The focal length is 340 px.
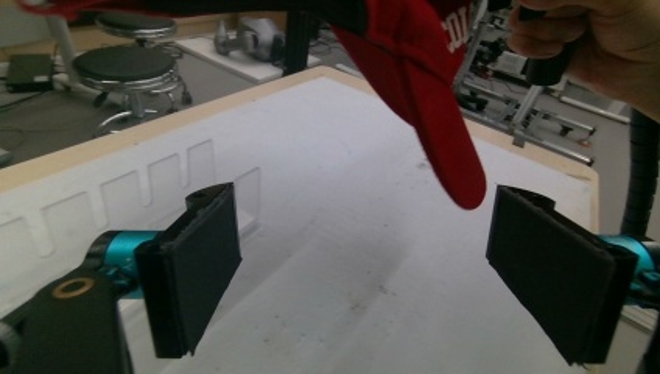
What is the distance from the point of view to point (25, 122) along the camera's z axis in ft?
5.53

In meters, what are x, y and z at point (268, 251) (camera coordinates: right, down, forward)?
(-0.056, 0.061, 0.317)

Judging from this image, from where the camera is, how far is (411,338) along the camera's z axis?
10.48 inches

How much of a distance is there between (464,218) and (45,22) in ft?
6.73

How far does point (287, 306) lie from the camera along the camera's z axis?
275 mm

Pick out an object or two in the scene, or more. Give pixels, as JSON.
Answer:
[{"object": "brim", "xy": [444, 147]}]

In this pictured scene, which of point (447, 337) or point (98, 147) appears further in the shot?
point (98, 147)

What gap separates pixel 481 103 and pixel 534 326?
2890 millimetres

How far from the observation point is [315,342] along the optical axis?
10.14 inches

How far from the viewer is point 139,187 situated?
277mm

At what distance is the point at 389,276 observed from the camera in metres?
0.31

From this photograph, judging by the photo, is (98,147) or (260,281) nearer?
(260,281)

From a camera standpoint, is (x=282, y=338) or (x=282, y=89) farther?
(x=282, y=89)

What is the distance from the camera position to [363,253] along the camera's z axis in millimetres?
329

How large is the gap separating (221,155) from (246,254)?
166 mm

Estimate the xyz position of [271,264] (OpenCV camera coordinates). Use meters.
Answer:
(-0.051, 0.071, 0.305)

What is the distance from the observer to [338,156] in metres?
0.46

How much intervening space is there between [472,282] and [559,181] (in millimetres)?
338
